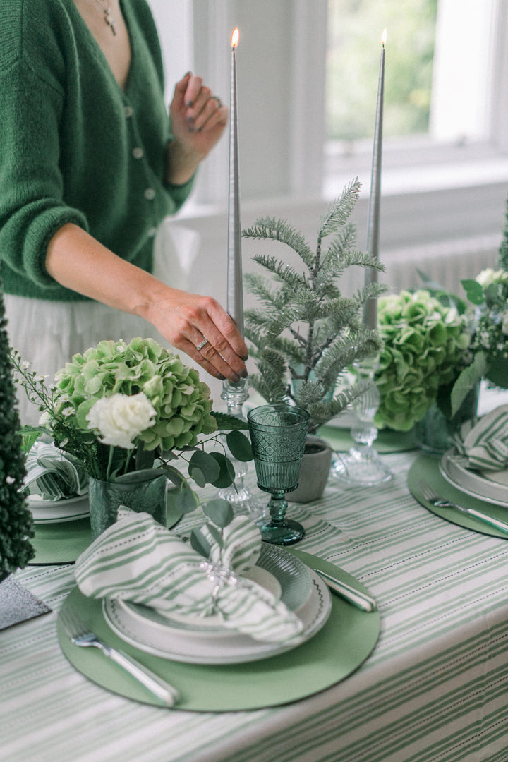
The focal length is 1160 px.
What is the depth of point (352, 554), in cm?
163.7
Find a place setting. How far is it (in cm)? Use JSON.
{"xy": [216, 617], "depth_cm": 137.6}
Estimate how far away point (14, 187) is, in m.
1.933
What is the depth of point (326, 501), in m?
1.824
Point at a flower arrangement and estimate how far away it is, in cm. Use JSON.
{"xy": [134, 413], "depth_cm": 144.7}
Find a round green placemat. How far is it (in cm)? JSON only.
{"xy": [233, 678], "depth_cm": 133.8}
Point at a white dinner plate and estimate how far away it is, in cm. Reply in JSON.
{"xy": [214, 642], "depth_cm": 136.5}
